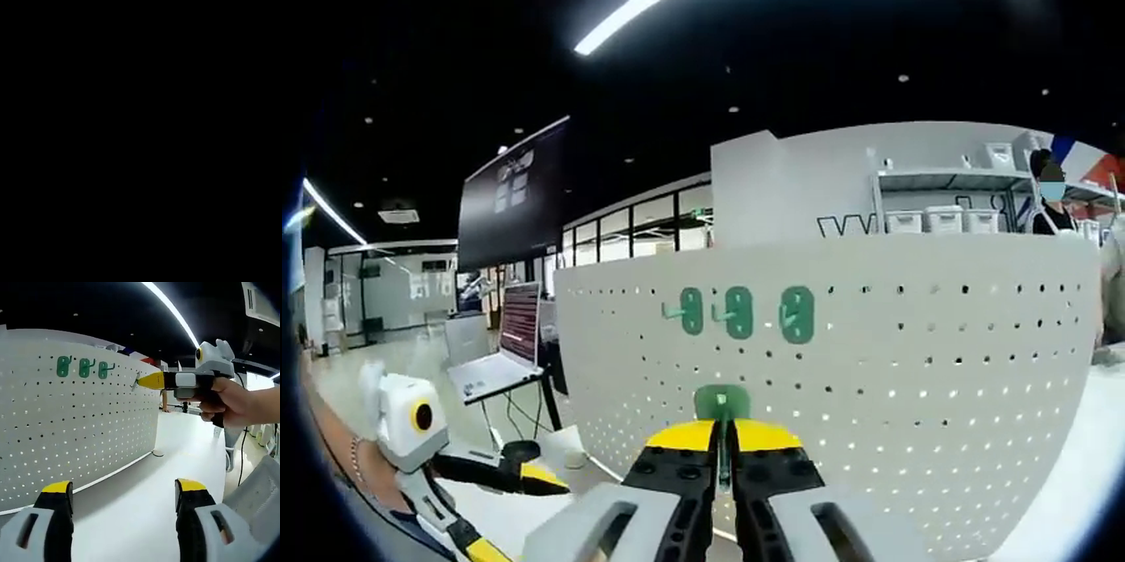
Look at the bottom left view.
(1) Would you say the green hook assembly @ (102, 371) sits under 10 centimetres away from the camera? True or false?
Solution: False
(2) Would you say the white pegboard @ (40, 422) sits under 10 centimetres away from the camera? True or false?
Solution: False
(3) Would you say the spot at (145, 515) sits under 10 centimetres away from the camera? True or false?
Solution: False
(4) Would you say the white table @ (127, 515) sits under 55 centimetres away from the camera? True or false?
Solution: True
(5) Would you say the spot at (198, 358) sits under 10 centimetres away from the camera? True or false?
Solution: False
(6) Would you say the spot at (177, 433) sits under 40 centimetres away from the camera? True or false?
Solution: False
